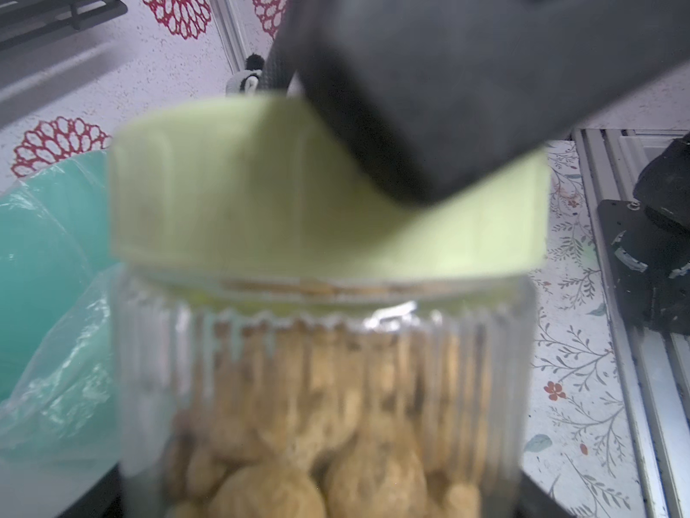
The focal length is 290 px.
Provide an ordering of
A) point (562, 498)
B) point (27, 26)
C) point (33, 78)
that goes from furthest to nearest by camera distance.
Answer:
1. point (33, 78)
2. point (27, 26)
3. point (562, 498)

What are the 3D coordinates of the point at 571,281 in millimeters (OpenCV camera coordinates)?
(297, 27, 408)

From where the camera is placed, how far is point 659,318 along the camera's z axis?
0.35m

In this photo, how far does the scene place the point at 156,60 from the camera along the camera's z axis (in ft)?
1.78

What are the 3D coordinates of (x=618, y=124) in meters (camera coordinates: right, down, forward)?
(0.516, -0.239, 0.593)

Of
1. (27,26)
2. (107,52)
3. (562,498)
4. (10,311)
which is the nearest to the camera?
(10,311)

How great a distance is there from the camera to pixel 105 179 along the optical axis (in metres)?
0.26

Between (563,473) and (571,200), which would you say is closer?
(563,473)

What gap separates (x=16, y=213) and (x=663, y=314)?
0.64 m

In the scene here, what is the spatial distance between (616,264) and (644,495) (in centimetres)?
24.4

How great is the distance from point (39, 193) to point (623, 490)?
0.56m

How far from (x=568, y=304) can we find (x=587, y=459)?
16.8 centimetres

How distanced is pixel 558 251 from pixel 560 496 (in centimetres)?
28.7

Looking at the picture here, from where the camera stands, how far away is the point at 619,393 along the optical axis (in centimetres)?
32.3

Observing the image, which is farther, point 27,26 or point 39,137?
point 39,137

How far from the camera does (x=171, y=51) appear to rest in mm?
567

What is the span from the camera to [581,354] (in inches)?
13.80

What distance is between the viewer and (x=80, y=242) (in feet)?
0.82

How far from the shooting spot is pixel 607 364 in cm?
34.2

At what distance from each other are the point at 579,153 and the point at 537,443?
496mm

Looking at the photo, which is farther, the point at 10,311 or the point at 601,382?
the point at 601,382

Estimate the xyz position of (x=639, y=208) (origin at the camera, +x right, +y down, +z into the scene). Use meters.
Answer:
(0.419, -0.069, 0.452)

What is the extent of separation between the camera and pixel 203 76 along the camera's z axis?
646 millimetres
